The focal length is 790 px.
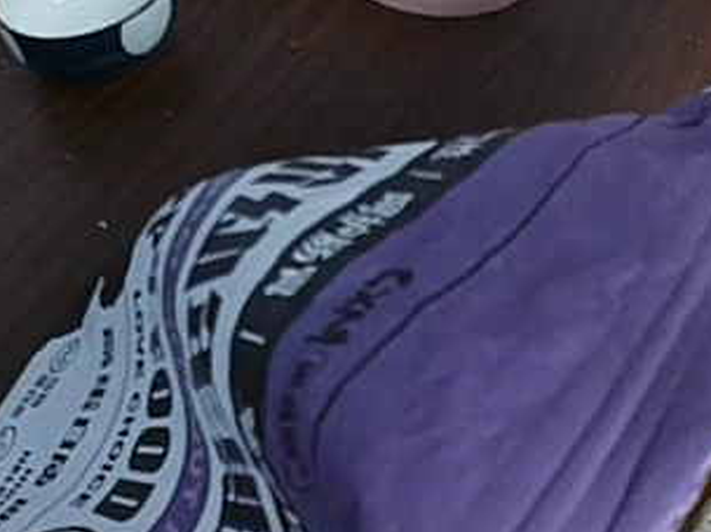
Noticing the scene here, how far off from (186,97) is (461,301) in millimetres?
389

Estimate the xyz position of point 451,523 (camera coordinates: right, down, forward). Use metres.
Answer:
(0.010, 0.027, 0.078)

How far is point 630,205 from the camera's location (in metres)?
0.114

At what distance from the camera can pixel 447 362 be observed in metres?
0.096

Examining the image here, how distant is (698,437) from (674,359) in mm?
12

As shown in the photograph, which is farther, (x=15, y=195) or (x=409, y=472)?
(x=15, y=195)

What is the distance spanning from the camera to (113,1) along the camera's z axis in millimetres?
466

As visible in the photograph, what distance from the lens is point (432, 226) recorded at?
0.412 ft

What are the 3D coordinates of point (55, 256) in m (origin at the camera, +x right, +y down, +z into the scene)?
(-0.162, -0.004, 0.405)

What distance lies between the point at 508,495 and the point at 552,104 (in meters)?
0.423

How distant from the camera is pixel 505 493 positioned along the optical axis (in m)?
0.079

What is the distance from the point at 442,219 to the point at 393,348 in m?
0.031

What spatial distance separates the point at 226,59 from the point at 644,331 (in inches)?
16.68

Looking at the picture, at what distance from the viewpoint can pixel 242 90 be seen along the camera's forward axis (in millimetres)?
464

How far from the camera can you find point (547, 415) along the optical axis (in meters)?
0.085

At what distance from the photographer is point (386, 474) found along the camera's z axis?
3.42 inches

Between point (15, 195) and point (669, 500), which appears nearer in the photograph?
point (669, 500)

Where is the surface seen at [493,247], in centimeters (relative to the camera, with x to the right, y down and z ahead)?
(2.0, -0.3, 11.5)

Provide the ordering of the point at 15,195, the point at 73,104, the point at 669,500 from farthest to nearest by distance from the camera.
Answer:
1. the point at 73,104
2. the point at 15,195
3. the point at 669,500

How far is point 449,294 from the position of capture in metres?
0.109

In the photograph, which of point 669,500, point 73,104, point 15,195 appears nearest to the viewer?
point 669,500
